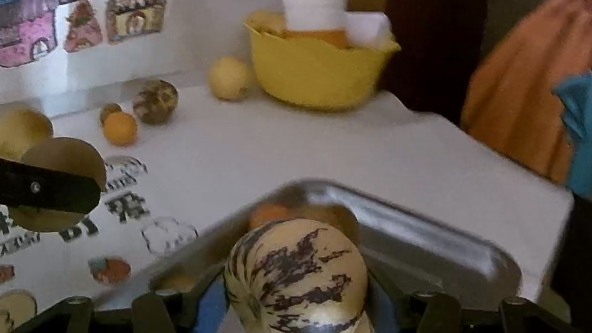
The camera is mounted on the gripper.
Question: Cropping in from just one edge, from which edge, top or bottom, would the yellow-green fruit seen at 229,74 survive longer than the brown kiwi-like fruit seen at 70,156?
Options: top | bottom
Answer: bottom

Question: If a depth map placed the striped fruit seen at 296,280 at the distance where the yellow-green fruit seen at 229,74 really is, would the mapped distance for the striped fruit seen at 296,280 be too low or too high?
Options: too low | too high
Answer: too high

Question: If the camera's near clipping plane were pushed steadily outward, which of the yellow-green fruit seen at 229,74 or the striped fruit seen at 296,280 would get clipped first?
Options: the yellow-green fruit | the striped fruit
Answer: the striped fruit

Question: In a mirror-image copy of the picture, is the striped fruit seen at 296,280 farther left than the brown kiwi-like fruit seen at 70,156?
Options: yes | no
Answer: yes

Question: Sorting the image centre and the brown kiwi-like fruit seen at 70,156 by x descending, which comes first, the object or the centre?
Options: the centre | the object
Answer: the centre

